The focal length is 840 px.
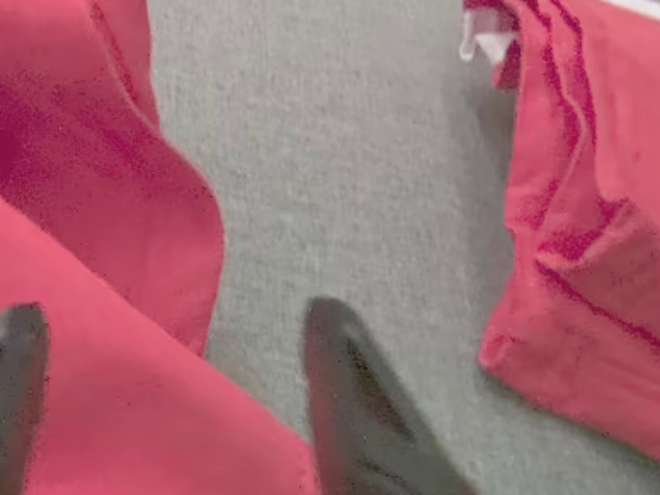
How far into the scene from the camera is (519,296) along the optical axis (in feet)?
0.63

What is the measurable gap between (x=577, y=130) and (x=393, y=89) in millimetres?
74

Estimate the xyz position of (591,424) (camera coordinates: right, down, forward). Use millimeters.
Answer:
(56, 39, 197)

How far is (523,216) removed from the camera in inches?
8.04

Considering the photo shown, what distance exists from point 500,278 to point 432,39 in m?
0.11

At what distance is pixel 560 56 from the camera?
215 millimetres

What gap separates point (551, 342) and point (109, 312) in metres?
0.10

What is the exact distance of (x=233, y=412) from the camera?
0.454 feet

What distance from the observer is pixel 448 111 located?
0.868ft

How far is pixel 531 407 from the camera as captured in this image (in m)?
0.20

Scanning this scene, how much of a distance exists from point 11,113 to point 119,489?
0.08 meters

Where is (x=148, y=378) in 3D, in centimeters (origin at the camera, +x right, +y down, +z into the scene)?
(-3.0, 2.2, 13.6)

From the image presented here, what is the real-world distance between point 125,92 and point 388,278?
81 millimetres

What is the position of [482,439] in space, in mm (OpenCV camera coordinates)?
(32, 41, 189)

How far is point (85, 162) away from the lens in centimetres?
17.0

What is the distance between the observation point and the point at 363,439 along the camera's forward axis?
0.09 m

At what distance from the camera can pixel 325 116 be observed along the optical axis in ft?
0.80

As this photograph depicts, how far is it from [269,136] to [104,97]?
7.2 centimetres
